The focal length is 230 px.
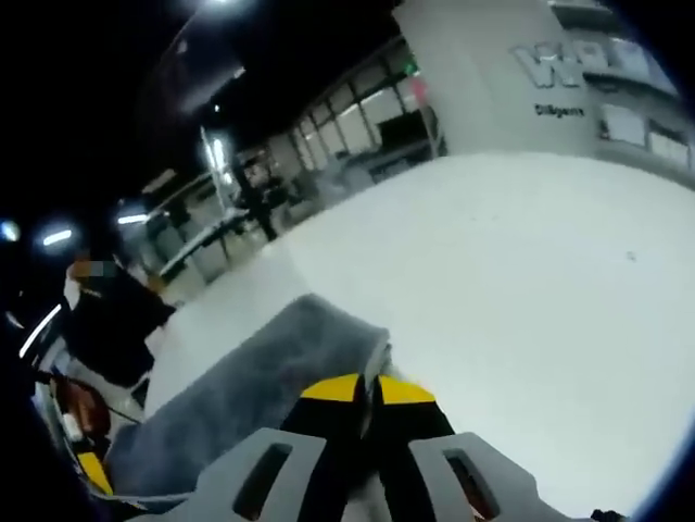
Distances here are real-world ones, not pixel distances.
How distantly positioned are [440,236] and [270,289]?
27.3 cm

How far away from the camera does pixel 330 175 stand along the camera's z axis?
2.319 meters

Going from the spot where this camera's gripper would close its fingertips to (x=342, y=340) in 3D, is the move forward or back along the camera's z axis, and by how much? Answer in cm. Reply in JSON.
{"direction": "forward", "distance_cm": 4.2}

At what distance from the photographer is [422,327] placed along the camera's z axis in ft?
0.604

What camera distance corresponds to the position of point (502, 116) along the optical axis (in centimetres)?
162.7

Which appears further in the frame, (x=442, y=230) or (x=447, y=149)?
(x=447, y=149)

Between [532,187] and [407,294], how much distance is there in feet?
1.169

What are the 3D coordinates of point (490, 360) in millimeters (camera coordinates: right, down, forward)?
(89, 61, 134)

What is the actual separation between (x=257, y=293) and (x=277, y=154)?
5082 mm

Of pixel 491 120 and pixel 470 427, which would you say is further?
pixel 491 120

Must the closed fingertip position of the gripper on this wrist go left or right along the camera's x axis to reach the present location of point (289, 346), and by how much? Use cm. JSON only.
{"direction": "left", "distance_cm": 7.6}

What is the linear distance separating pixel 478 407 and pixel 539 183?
458 mm

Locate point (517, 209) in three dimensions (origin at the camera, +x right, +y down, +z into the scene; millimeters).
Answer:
(240, -97, 288)

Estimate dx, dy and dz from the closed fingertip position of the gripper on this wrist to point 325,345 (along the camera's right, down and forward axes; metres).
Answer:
(-0.040, 0.002, 0.046)

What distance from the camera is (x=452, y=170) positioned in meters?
0.621

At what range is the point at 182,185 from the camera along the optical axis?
318.3 centimetres

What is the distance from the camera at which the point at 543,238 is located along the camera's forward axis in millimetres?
211

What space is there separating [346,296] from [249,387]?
14.7 cm

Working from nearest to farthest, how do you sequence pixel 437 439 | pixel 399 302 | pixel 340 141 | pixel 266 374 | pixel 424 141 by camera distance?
pixel 437 439 < pixel 266 374 < pixel 399 302 < pixel 424 141 < pixel 340 141

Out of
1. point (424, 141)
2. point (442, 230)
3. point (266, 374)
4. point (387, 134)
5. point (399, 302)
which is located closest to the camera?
point (266, 374)

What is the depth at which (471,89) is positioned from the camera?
1.636 m

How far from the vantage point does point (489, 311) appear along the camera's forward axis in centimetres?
16.9

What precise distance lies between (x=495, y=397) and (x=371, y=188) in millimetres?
716

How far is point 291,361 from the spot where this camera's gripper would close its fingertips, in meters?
0.086

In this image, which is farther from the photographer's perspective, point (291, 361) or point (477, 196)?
point (477, 196)

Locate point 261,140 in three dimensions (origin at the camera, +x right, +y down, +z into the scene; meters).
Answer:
(-2.204, -2.868, 4.100)

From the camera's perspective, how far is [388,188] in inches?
25.84
